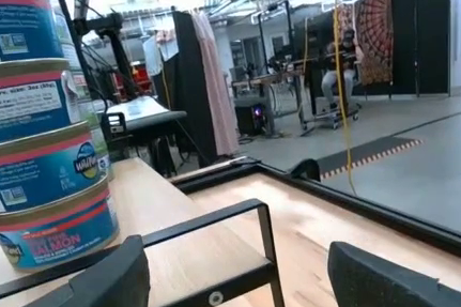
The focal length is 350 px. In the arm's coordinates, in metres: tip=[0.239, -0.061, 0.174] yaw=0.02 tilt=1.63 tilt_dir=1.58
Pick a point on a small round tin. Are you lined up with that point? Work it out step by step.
Small round tin: pixel (47, 234)
Where the gripper would land if lowered vertically: below the picture
Offset right in the picture ≈ -0.118 m
Offset up in the picture ≈ 0.099 m
Picture right, in the arm's axes = (cos(yaw), sin(yaw)) = (cos(0.02), sin(0.02)) = (1.000, 0.020)
Picture up, in the arm's axes = (-sin(yaw), cos(yaw)) = (-0.020, 1.000)
Move = offset right * picture right + offset up * picture up = -0.118 * (1.000, 0.020) + 0.099 * (-0.020, 1.000) = (-0.120, 0.097) m
Goal = tip + move = (0.239, -0.061) + (-0.120, 0.097) = (0.119, 0.036) m
Length of the move = sqrt((-0.120)^2 + 0.097^2) = 0.154 m
Lined up (within 0.02 m)? 0.154 >= 0.02, so no
